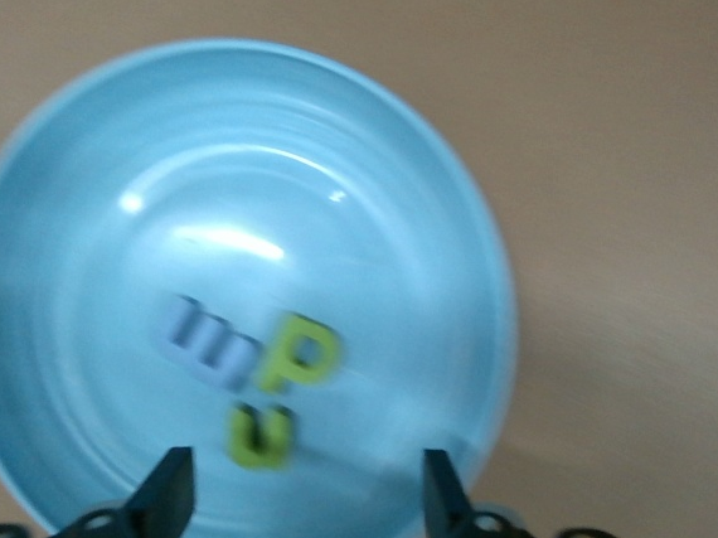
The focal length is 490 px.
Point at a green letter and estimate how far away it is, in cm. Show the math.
Location: (285, 364)
Edge pixels: (270, 346), (325, 374)
Size in pixels = sqrt((325 - 270)**2 + (374 - 346)**2) = 62 px
Actual size ~ 2.3 cm
Distance = focal length * actual size / size in pixels = 490 * 2.3 / 62 = 18.2 cm
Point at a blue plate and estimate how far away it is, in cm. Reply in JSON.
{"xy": [228, 256], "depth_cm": 18.8}
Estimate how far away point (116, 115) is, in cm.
17.6
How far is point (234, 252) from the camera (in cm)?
18.8
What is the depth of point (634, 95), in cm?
18.2
